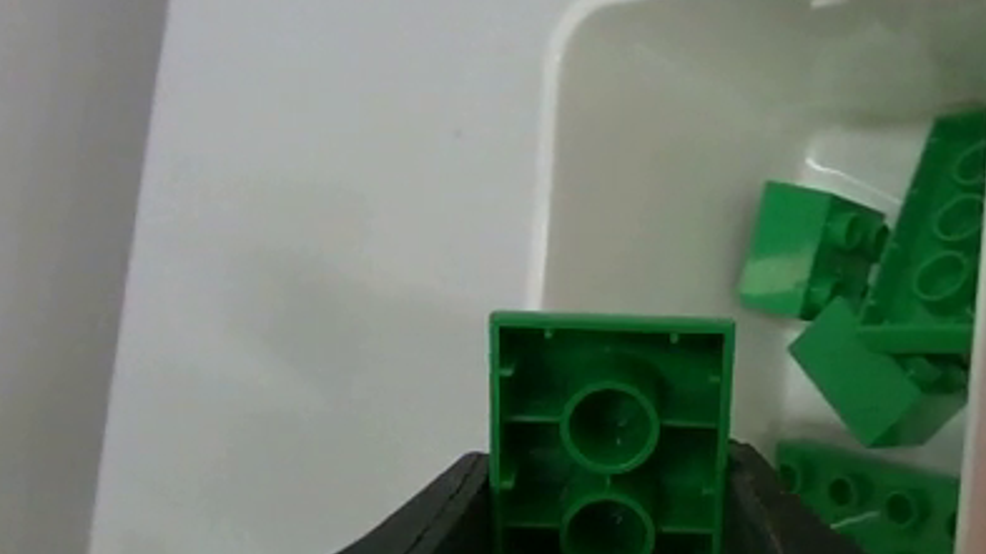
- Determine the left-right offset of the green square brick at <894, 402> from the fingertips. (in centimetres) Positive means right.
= 6.1
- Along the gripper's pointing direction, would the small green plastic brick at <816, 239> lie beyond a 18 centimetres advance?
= No.
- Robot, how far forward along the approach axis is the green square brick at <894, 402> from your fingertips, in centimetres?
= 5.0
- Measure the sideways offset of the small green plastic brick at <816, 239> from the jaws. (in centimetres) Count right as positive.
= 4.6
